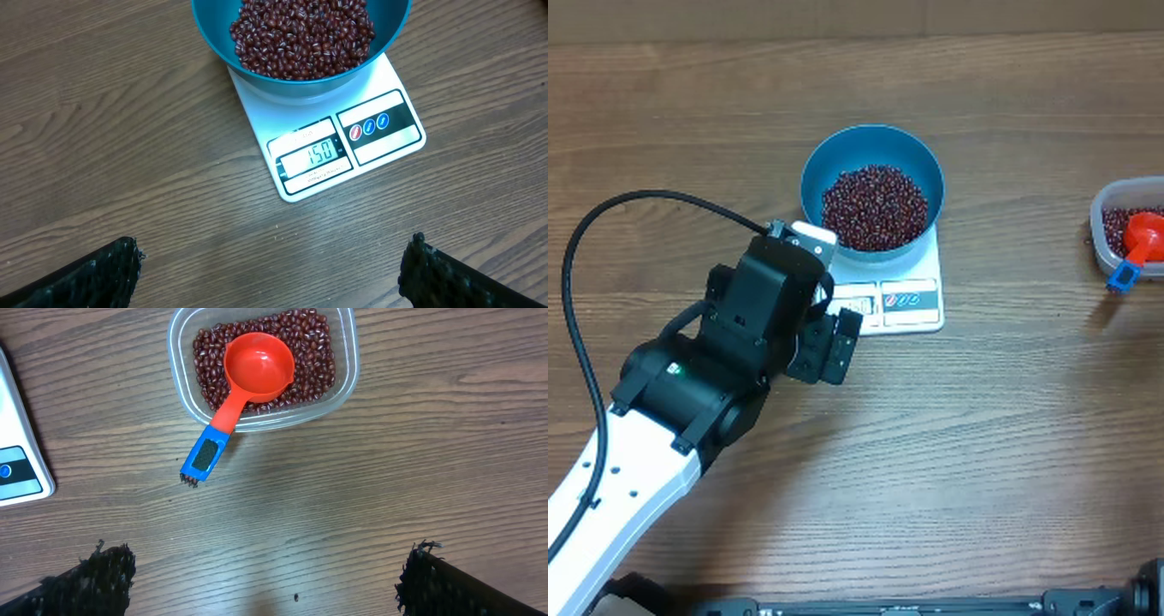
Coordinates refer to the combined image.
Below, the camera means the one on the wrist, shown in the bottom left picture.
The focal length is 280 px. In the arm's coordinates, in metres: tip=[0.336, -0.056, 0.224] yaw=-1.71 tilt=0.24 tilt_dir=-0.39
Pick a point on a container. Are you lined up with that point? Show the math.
Container: pixel (347, 367)
Going straight down, the gripper lands at: (260, 452)
Gap right in the picture ≈ 0.077 m
Gap up in the picture ≈ 0.086 m
Picture right, in the arm's axes = (cos(yaw), sin(yaw)) = (cos(-1.71), sin(-1.71)) = (-0.139, -0.990)
Picture up, in the arm's axes = (-sin(yaw), cos(yaw)) = (0.990, -0.139)
Move = gap right × picture right + gap up × picture up = 0.077 × (-0.139, -0.990) + 0.086 × (0.990, -0.139) = (0.074, -0.088) m
New position = tip + move = (0.336, -0.056) + (0.074, -0.088) = (0.410, -0.144) m
Length of the move = √(0.074² + (-0.088)²) = 0.115 m
Lined up (within 0.02 m)? 0.115 ≥ 0.02, so no
